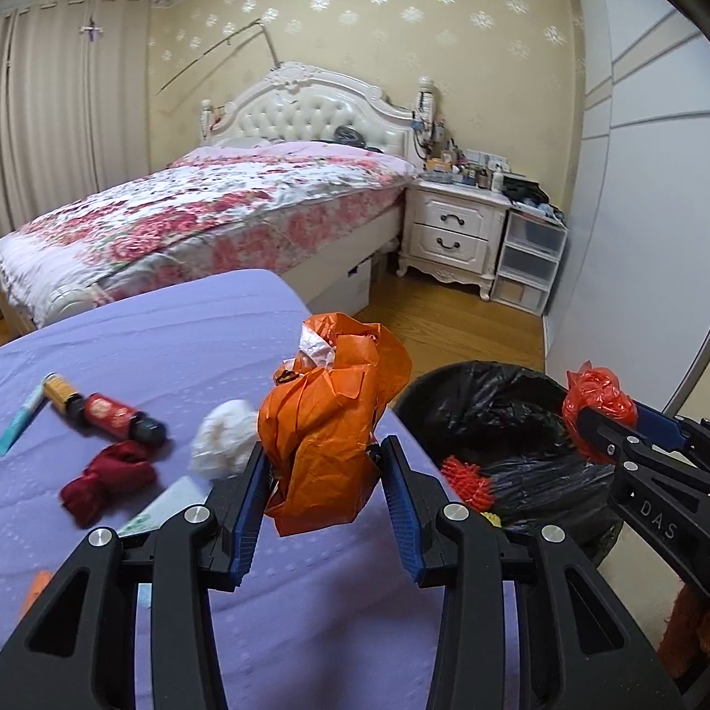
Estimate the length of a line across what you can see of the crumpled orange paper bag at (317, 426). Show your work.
Actual span ~ 3.7 cm
Edge pixels: (260, 408), (371, 443)
Apparent span = sqrt((371 - 260)**2 + (443 - 408)**2) = 116 px
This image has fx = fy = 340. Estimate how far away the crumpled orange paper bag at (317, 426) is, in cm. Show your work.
Distance from the camera = focal length * actual span / apparent span = 340 * 3.7 / 116 = 10.8 cm
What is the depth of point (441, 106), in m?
1.458
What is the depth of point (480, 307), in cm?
158.7
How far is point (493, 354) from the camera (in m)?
1.302
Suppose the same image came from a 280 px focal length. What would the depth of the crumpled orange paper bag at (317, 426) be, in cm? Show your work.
Distance from the camera = focal length * actual span / apparent span = 280 * 3.7 / 116 = 8.9 cm
